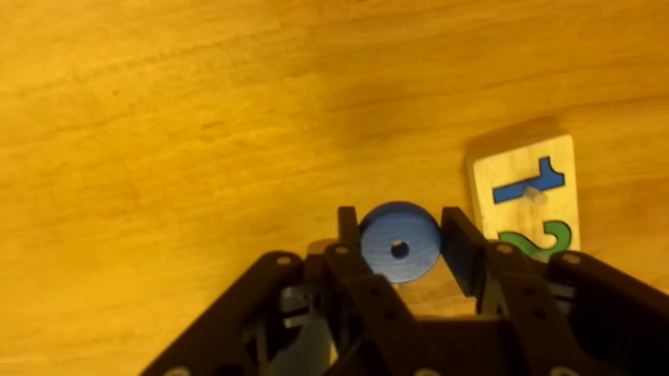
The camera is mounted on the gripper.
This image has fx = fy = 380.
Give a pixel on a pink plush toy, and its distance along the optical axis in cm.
can't see any pink plush toy
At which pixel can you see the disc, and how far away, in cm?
(383, 248), 15.3cm
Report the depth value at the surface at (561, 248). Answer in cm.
21.9cm
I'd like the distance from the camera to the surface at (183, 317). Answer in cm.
23.8cm
